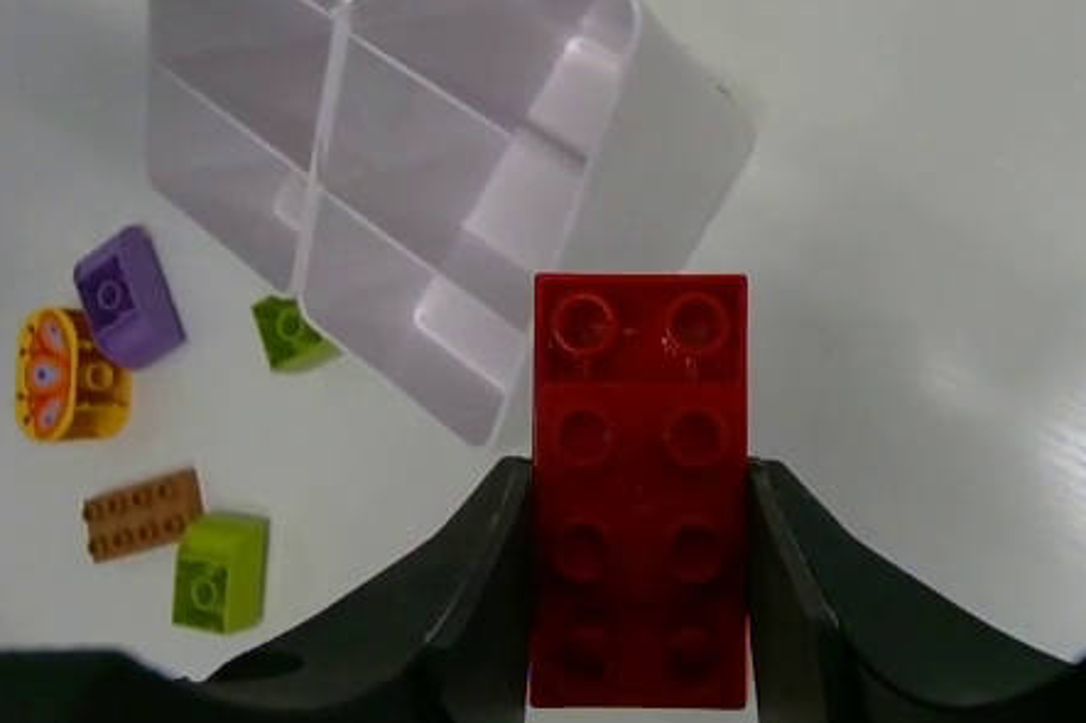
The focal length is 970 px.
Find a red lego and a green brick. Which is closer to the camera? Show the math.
Red lego: pixel (638, 354), depth ~ 14.0 cm
Green brick: pixel (219, 567), depth ~ 41.6 cm
Compare the depths: 14.0 < 41.6
Closer to the camera: red lego
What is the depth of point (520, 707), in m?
0.115
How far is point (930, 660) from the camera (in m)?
0.074
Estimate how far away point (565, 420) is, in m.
0.136
